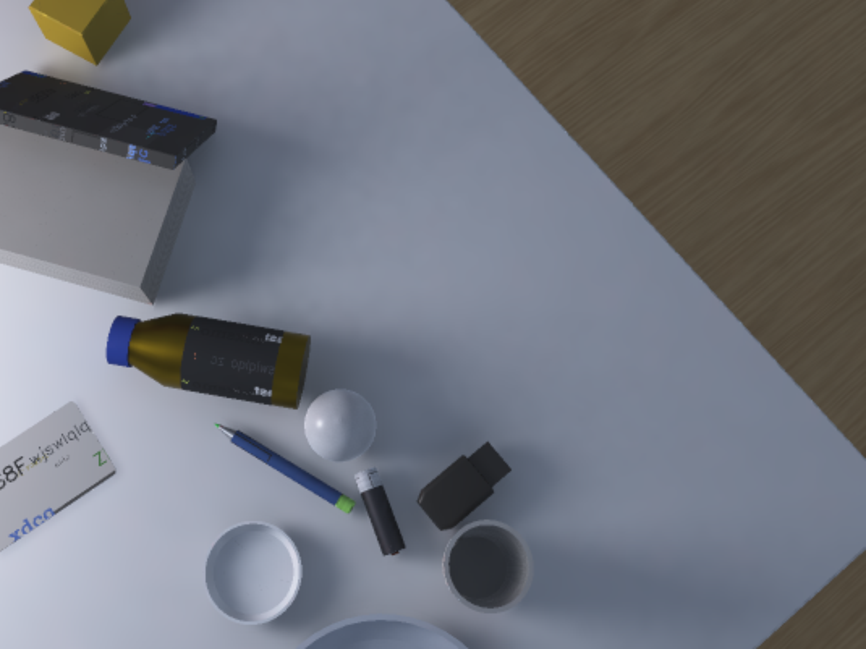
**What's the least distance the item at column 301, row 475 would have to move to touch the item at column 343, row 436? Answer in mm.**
15

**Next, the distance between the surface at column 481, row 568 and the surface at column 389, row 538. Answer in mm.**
57

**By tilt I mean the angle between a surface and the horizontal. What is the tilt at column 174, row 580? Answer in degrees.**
0

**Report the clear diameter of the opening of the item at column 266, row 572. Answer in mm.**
54

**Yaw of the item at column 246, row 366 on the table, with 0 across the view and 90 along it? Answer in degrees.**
9

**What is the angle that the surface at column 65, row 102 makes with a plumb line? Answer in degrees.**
41

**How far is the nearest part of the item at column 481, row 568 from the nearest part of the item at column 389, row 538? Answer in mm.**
22

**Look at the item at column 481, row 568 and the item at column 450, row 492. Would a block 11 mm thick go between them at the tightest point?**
No.

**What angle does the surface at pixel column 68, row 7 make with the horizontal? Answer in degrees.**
0

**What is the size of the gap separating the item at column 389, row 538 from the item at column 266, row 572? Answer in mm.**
46

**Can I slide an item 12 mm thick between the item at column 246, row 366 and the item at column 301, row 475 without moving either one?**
Yes.

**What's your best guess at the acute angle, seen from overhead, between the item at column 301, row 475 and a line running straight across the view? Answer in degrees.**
30

